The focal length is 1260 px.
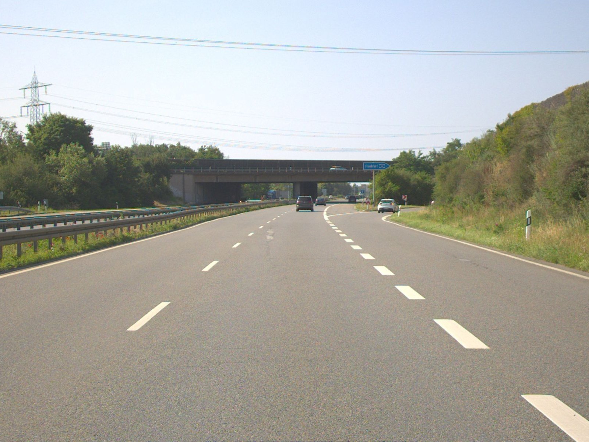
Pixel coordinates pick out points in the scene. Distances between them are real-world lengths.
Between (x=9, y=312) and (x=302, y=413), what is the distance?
816 centimetres

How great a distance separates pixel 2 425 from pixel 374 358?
458cm

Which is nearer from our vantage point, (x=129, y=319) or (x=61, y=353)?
(x=61, y=353)

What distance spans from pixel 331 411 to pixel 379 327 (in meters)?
5.85

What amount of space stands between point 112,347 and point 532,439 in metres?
5.57

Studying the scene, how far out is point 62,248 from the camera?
33310 millimetres

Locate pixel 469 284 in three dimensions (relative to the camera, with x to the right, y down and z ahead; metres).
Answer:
(3.05, 1.10, 21.99)

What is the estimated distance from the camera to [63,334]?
13.6 metres

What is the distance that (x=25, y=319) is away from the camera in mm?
15224

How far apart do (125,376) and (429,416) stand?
2928mm

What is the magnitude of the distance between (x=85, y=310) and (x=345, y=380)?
22.2ft

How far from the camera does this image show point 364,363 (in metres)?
11.5

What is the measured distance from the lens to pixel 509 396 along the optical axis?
9660mm

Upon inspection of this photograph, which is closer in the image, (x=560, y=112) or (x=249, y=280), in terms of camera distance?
(x=249, y=280)

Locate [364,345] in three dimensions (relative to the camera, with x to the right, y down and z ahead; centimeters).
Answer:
(72, 126, 1289)

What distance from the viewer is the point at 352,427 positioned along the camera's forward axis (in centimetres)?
826

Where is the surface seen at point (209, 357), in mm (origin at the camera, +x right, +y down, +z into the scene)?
(-804, 1277, 11936)

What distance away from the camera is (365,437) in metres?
7.97

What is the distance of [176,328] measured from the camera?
1432cm

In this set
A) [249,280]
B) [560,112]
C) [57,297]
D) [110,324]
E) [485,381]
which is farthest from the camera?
[560,112]

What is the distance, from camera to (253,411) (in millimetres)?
8862

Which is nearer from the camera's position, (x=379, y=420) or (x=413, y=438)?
(x=413, y=438)

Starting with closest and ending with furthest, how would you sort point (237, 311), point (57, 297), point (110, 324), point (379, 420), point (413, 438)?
point (413, 438) → point (379, 420) → point (110, 324) → point (237, 311) → point (57, 297)
